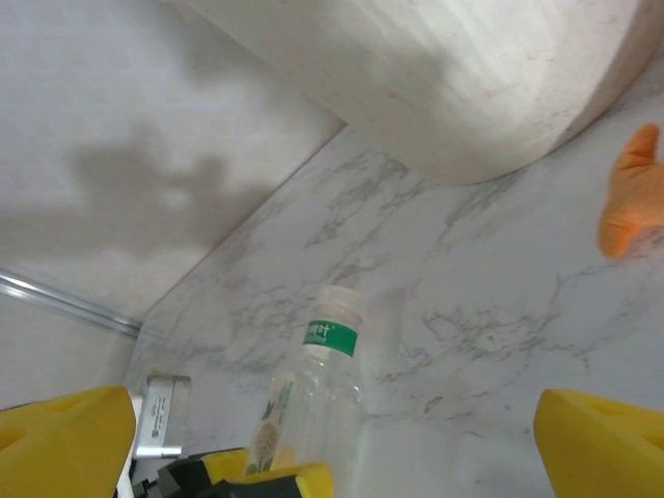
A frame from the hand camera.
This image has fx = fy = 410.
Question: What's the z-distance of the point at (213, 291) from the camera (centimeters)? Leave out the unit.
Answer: 63.6

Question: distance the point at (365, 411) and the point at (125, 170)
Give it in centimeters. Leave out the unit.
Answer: 51.5

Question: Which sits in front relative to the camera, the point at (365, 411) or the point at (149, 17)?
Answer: point at (365, 411)

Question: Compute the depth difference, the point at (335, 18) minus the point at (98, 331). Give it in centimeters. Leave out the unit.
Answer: -67.3

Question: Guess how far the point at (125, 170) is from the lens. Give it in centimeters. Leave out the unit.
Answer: 60.5

